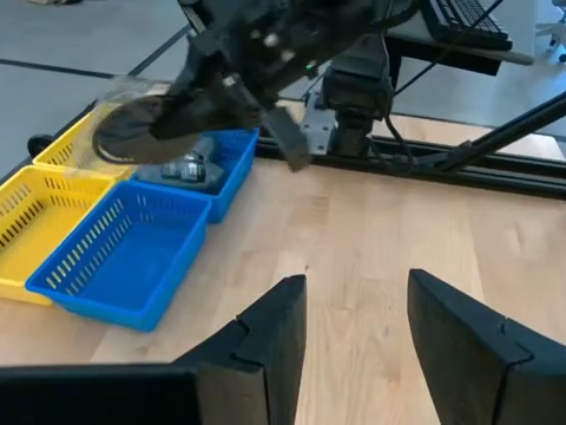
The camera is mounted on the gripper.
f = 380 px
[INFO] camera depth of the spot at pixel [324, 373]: 0.344 m
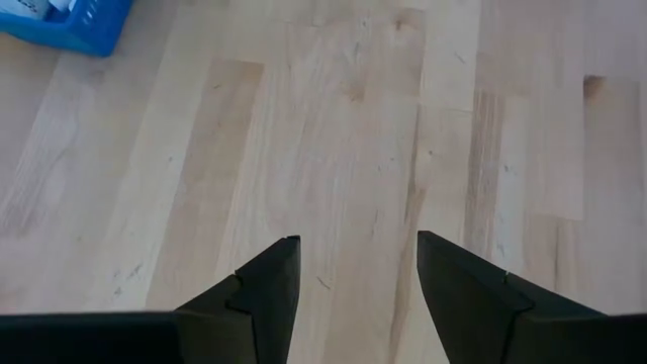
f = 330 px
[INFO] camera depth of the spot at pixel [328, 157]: 0.271 m
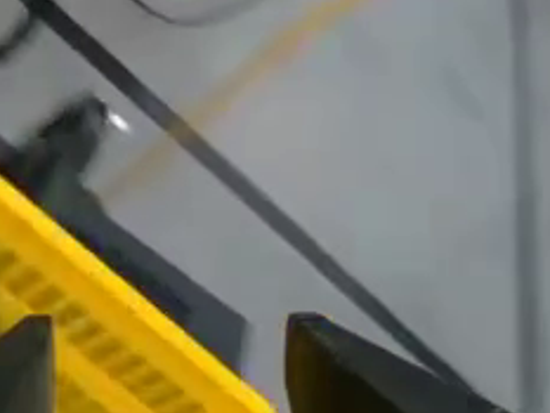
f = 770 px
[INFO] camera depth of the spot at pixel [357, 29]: 2.480 m
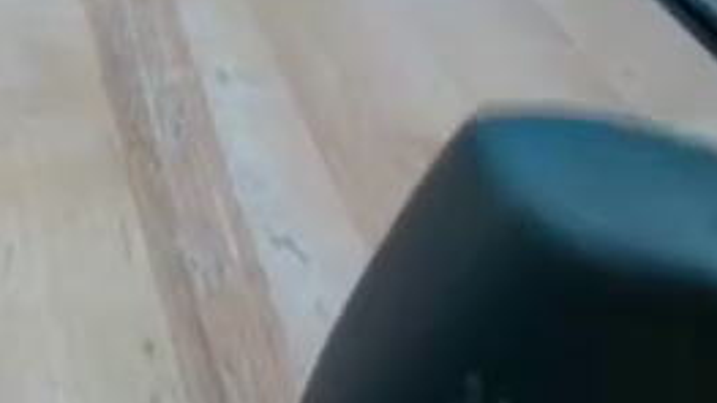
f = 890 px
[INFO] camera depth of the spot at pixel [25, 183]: 0.199 m
